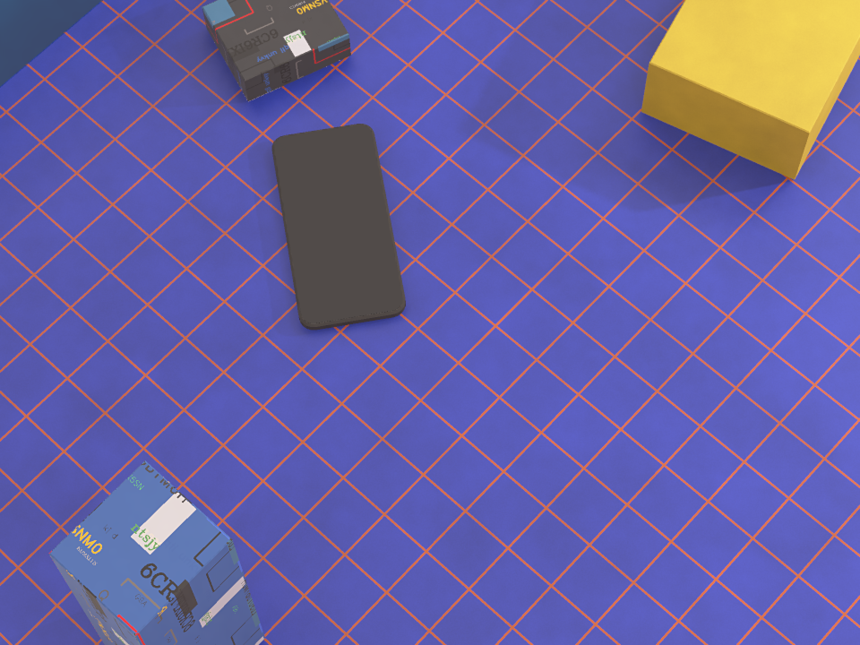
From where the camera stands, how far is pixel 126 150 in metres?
1.39

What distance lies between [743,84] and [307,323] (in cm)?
33.8

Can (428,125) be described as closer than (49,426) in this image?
No

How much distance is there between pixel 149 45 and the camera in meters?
1.42

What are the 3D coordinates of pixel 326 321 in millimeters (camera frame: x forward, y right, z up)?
(1319, -70, 1)

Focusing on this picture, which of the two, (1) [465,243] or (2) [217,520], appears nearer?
(2) [217,520]

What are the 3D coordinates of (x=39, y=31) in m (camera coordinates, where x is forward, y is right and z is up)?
(1.577, -0.316, 0.235)

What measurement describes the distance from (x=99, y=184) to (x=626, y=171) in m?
0.37

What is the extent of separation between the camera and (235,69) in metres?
1.39

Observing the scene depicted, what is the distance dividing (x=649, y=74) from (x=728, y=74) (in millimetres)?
55

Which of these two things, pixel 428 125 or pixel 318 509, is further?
pixel 428 125

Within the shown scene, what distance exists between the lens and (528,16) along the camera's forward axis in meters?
1.43

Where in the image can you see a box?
[275, 40]

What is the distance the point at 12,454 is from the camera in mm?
1291

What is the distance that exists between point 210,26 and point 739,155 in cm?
38.9

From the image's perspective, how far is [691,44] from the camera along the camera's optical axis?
1340 millimetres

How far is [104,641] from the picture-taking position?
3.960 feet

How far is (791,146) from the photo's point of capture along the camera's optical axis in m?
1.33
